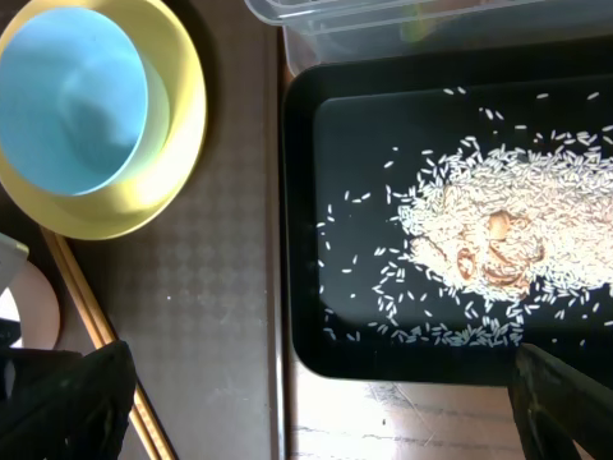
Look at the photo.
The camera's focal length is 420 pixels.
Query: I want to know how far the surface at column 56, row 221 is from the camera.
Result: roughly 32 cm
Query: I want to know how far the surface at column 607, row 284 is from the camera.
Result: roughly 25 cm
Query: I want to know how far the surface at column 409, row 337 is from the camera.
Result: roughly 28 cm
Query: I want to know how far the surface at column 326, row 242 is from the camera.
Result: roughly 29 cm
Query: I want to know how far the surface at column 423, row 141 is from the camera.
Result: roughly 27 cm
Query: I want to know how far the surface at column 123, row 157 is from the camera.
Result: roughly 31 cm
